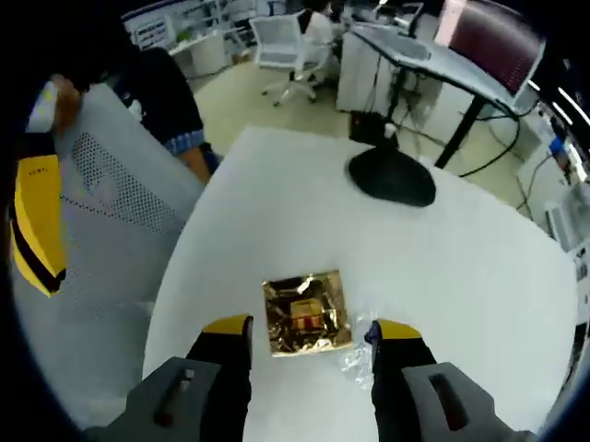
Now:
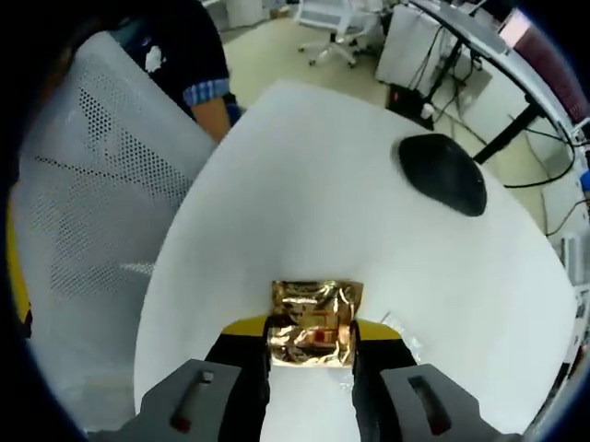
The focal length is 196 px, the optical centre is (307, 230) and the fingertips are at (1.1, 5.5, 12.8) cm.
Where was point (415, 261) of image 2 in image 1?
[381, 252]
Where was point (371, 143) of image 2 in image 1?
[327, 166]
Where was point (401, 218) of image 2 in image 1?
[360, 221]
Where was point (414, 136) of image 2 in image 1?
[360, 154]
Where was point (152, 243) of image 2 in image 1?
[155, 274]
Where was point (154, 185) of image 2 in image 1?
[154, 224]
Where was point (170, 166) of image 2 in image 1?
[166, 204]
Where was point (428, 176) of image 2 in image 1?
[376, 184]
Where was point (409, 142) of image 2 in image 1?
[356, 160]
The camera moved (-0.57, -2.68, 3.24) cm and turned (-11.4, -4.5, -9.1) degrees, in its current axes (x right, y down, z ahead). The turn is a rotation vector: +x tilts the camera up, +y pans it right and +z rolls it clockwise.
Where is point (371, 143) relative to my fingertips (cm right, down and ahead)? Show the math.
In image 1: (327, 166)
Lens distortion: too large to triangulate
Depth by eye ≈ 15.7 cm
Right of the camera ≈ 5.7 cm
Down from the camera ≈ -7.9 cm
Offset = (right, down, depth) − fingertips = (5.7, -7.9, 15.7) − (1.1, 5.5, 12.8) = (4.6, -13.4, 2.9) cm
Would the fingertips close on that exact spot? no
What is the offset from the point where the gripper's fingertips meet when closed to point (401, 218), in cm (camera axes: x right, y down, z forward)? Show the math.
In image 1: (360, 221)
Lens distortion: small
Without the rotation = (360, 221) rotated by (11.4, 4.5, 9.1) degrees = (382, 191)
Shift in y = 191 − 218 = -27 px
Pixels from centre = 191 − 230 = -39 px
Depth = (focal length × move down − pixels from centre × move ahead) / shift = (196 × (-2.68) − (-39) × 3.24) / (-27) = (-525.28 − (-126.36)) / (-27) = -398.92 / (-27) = 14.8 cm
Right of the camera ≈ 7.7 cm
Down from the camera ≈ -1.0 cm
Offset = (right, down, depth) − fingertips = (7.7, -1.0, 14.8) − (1.1, 5.5, 12.8) = (6.6, -6.5, 2.0) cm
Would the fingertips close on that exact spot? no
